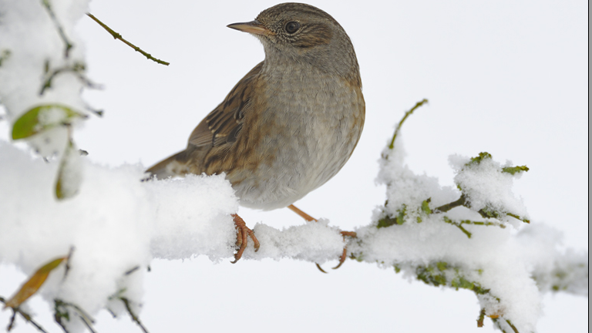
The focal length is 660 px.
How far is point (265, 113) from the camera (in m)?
0.264
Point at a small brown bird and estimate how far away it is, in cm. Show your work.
Pixel: (280, 116)
Edges: (237, 259), (334, 18)
Apparent size = √((334 − 237)² + (259 − 18)²) = 260 px
Real size ≈ 10.6 cm
Distance = focal length × real size / apparent size = 660 × 10.6 / 260 = 26.9 cm
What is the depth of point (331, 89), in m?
0.266
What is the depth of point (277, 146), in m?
0.259
